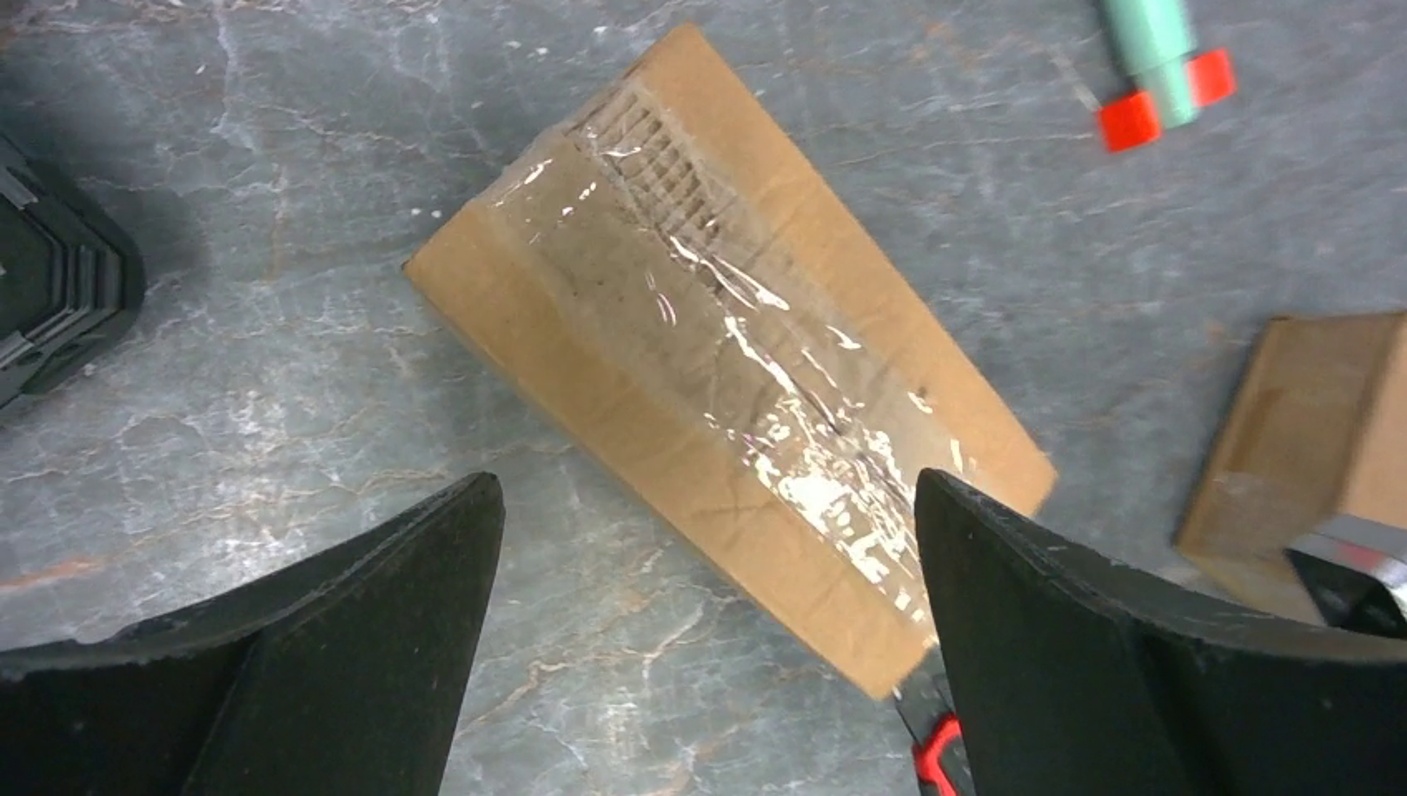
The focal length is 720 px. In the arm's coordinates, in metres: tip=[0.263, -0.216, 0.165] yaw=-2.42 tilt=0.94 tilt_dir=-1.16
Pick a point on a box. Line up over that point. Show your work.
Box: at (671, 289)
Spot straight below the gripper: (649, 472)
Error right in the image ≈ 0.005 m
Error up in the image ≈ 0.046 m
Image right, in the arm's axes = (cos(yaw), sin(yaw)) = (cos(-2.42), sin(-2.42)) = (-0.751, -0.661)
Image up, in the arm's axes = (-sin(yaw), cos(yaw)) = (0.661, -0.751)
Move = error right × image right + error up × image up = 0.005 × (-0.751, -0.661) + 0.046 × (0.661, -0.751) = (0.027, -0.038) m
New position = tip + move = (0.263, -0.216) + (0.027, -0.038) = (0.290, -0.254) m
Distance to move = √(0.027² + (-0.038)²) = 0.047 m
Lined up before the move (within 0.02 m)? 0.047 ≥ 0.02, so no
